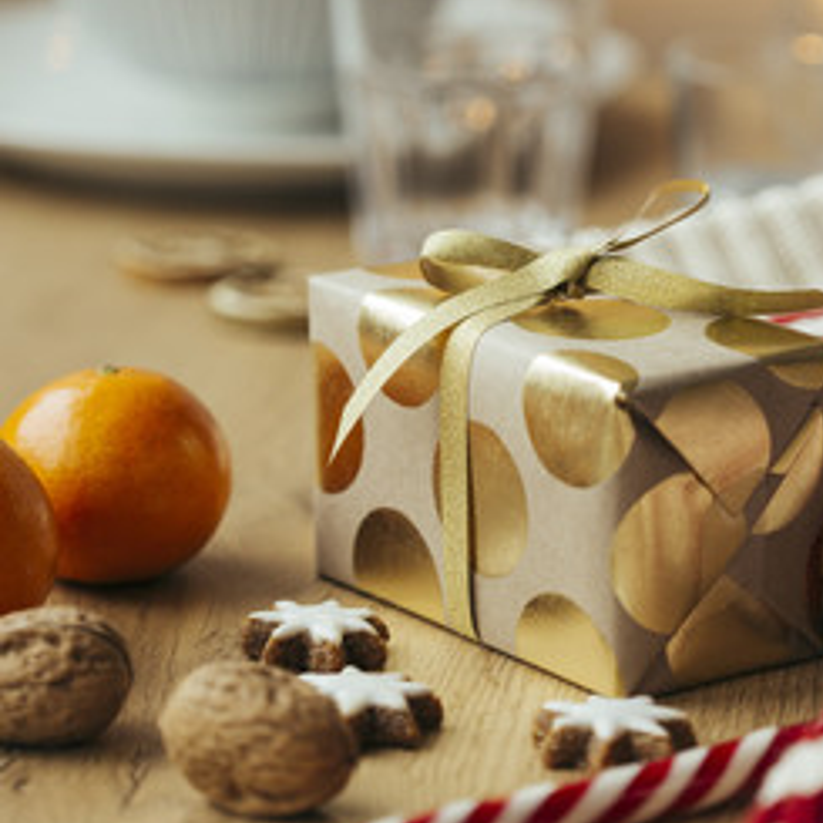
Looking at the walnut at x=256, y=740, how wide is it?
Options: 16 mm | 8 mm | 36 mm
36 mm
